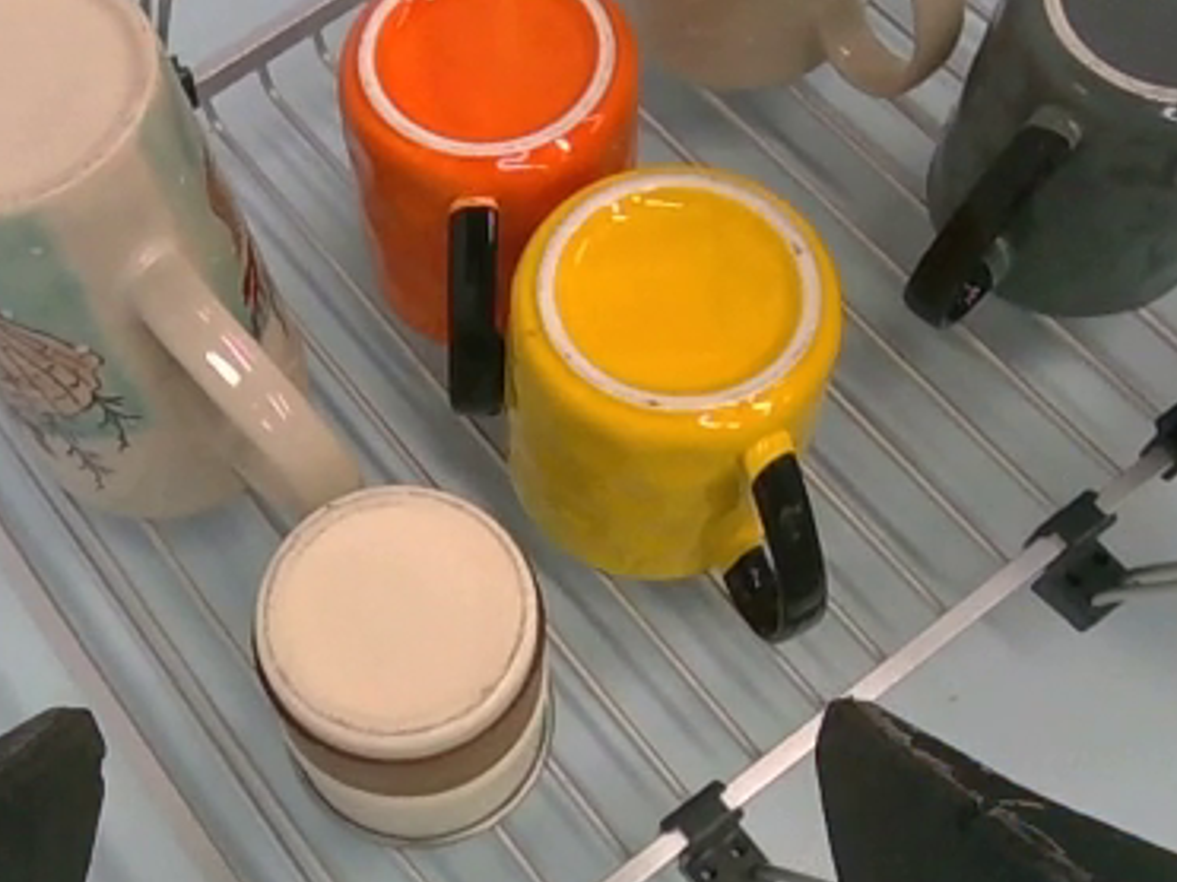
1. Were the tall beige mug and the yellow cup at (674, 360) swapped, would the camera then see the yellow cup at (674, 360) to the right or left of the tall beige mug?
left
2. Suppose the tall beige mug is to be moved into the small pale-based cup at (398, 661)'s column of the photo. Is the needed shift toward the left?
no
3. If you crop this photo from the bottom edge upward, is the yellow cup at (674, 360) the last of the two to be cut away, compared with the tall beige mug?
no
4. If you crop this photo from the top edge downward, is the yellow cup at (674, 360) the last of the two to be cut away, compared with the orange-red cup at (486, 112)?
yes
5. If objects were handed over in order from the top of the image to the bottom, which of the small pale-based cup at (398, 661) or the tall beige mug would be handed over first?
the tall beige mug
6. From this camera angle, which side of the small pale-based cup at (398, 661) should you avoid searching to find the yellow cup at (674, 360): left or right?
left
